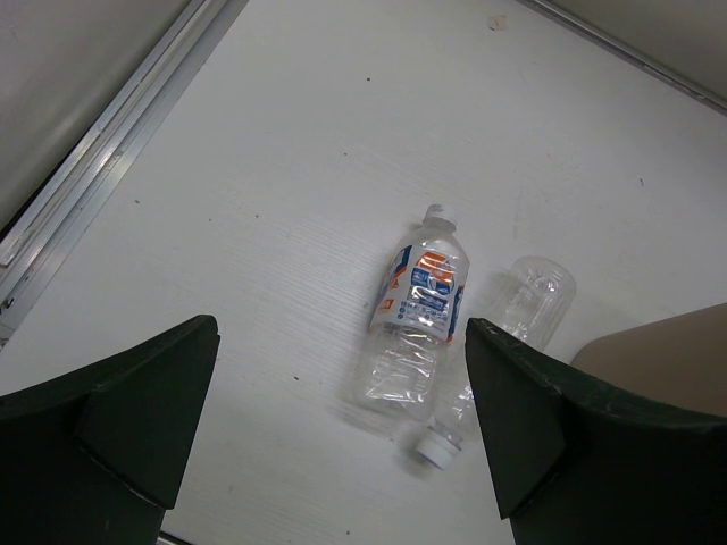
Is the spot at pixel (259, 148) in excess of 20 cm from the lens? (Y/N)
Y
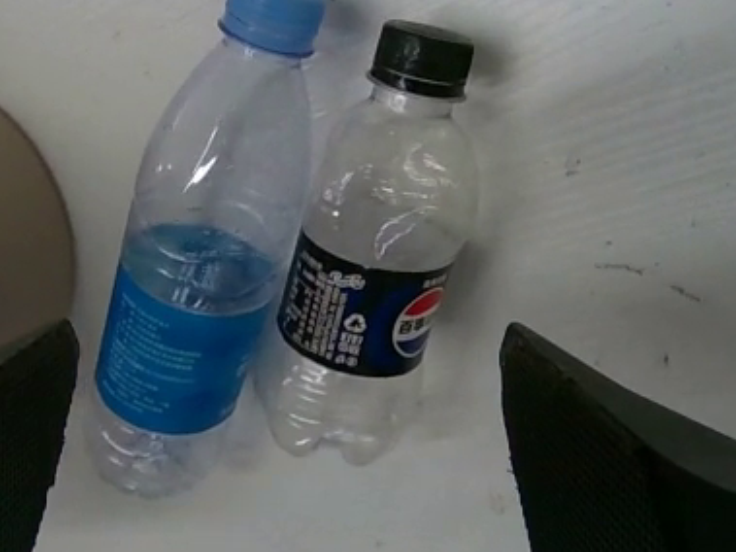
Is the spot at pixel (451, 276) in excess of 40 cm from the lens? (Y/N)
N
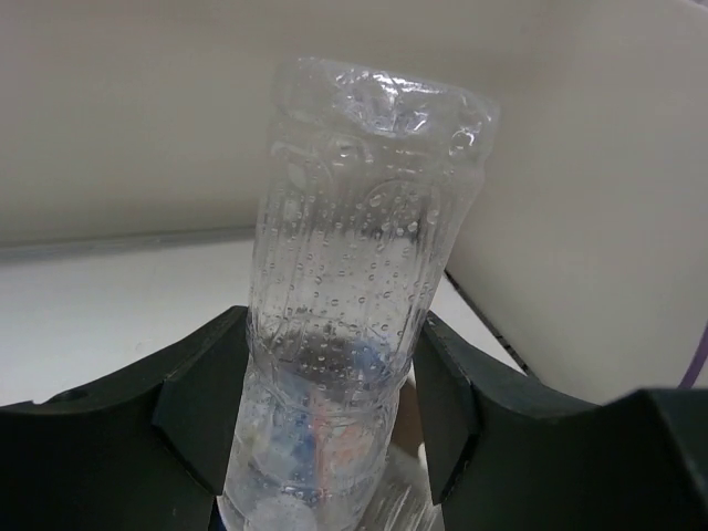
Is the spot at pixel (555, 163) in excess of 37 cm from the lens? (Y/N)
Y
